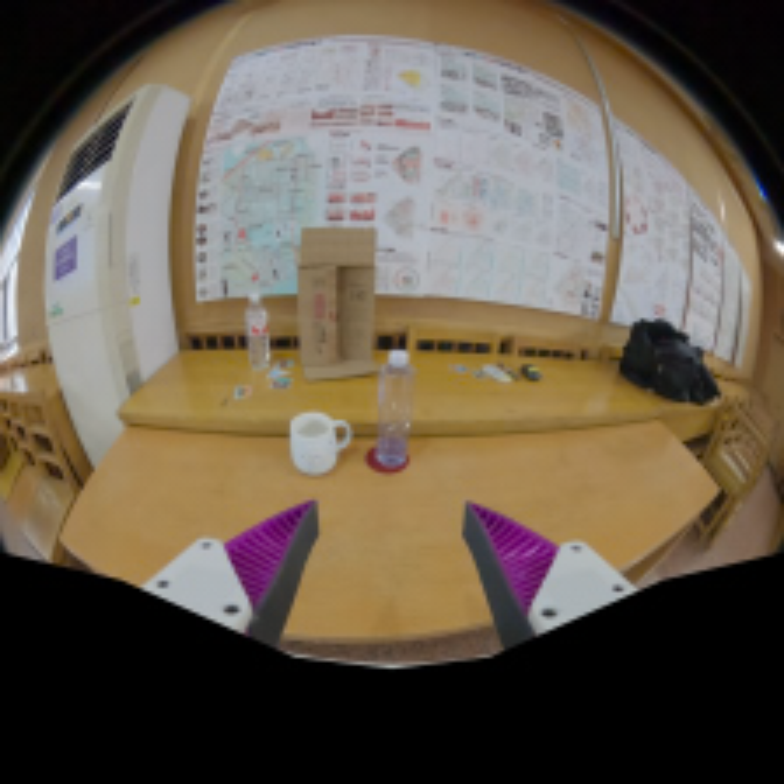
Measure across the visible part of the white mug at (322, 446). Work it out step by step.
Real size ~ 10.9 cm
Edges: (322, 414), (322, 470)
Apparent size = 470 - 414 = 56 px
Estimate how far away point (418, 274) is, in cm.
99.7
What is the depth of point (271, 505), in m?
0.49
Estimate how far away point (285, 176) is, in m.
0.79
